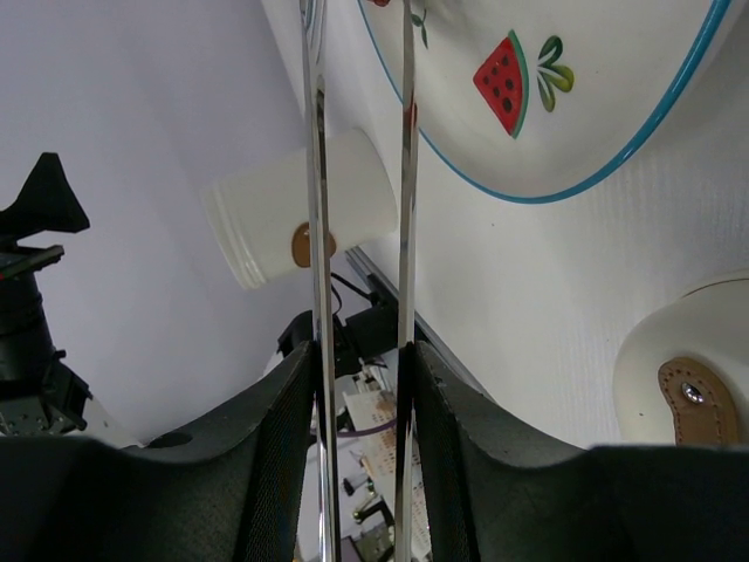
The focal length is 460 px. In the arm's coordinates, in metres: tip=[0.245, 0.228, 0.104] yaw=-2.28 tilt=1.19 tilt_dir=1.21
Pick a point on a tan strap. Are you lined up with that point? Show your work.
Tan strap: at (698, 398)
Where the gripper would land, going straight down: (602, 248)
Offset right in the picture ≈ 0.051 m
Offset up in the picture ≈ 0.032 m (measured parallel to the ground, though from here the point appears below the landing spot)
Picture right, in the arm's axes = (cos(yaw), sin(yaw)) = (cos(-2.28), sin(-2.28)) = (-0.651, -0.759)
Picture up, in the arm's axes = (-sin(yaw), cos(yaw)) = (0.759, -0.651)
Move = offset right × picture right + offset up × picture up = 0.051 × (-0.651, -0.759) + 0.032 × (0.759, -0.651) = (-0.009, -0.060) m
Target = tip + move = (0.245, 0.228) + (-0.009, -0.060) = (0.236, 0.168) m
Length of the move = √((-0.009)² + (-0.060)²) = 0.061 m
Lined up (within 0.02 m)? 0.061 ≥ 0.02, so no
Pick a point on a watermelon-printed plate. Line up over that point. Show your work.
Watermelon-printed plate: at (542, 93)
Where the gripper would land, going straight down: (602, 248)
Offset right in the picture ≈ -0.049 m
Offset up in the picture ≈ 0.032 m
Picture right, in the arm's axes = (cos(yaw), sin(yaw)) = (cos(-2.28), sin(-2.28)) = (-0.651, -0.759)
Picture up, in the arm's axes = (-sin(yaw), cos(yaw)) = (0.759, -0.651)
Move = offset right × picture right + offset up × picture up = -0.049 × (-0.651, -0.759) + 0.032 × (0.759, -0.651) = (0.056, 0.016) m
Target = tip + move = (0.245, 0.228) + (0.056, 0.016) = (0.301, 0.244) m
Length of the move = √(0.056² + 0.016²) = 0.058 m
Lined up before moving (within 0.02 m)? 0.058 ≥ 0.02, so no
